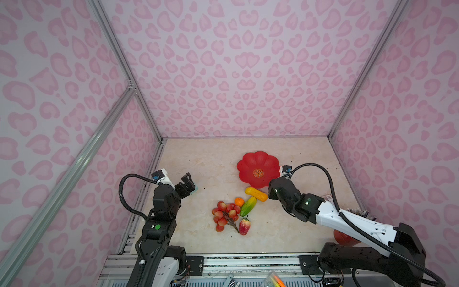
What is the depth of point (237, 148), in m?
1.180
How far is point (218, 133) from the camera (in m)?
1.250
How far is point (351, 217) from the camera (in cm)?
49.0
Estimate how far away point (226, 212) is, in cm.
85.3
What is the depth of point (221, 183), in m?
1.013
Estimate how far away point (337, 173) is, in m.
1.055
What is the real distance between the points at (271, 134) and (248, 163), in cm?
32.3
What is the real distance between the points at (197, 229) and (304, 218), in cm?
51.8
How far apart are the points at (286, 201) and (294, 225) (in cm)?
32.5
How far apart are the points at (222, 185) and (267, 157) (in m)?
0.315
